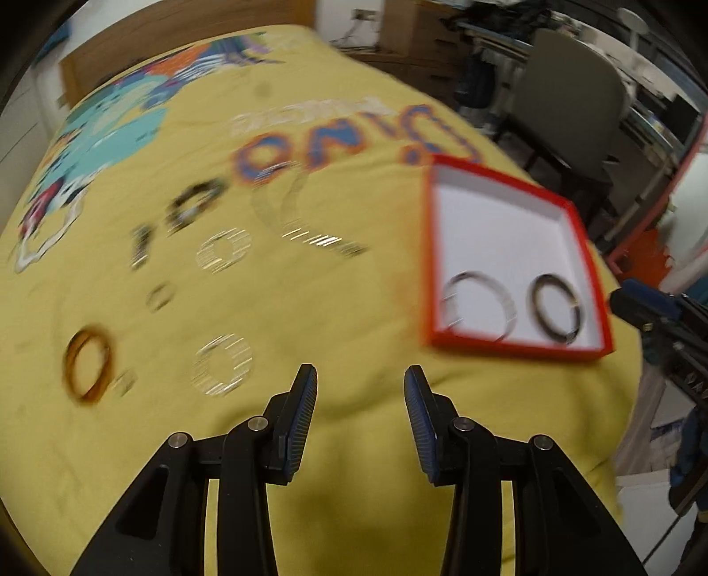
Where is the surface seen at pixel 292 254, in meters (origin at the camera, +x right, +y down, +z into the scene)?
(-0.058, -0.040, 0.226)

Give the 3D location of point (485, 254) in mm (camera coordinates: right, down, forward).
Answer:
(128, -47, 252)

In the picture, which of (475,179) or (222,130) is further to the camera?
(222,130)

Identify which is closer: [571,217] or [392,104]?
[571,217]

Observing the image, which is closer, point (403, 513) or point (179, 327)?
point (403, 513)

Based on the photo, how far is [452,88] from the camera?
1.31 meters

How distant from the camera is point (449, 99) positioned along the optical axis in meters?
1.40

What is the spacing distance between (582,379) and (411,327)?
7.39 inches

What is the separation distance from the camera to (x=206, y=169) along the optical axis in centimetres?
27.3

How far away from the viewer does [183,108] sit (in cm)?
39.6

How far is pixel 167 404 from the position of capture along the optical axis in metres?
0.15

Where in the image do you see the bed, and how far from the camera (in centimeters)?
[354,310], 20.8 centimeters

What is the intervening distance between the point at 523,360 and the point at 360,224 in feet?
0.63

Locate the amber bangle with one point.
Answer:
(89, 366)

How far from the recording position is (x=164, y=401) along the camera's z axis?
155mm

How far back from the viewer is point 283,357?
18.3 cm

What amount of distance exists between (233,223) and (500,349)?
260 millimetres

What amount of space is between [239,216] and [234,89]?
50.1cm

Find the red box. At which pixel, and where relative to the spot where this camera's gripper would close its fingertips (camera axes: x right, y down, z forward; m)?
(571, 222), offset (0.271, -0.136, 0.128)

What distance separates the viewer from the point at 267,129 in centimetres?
32.6
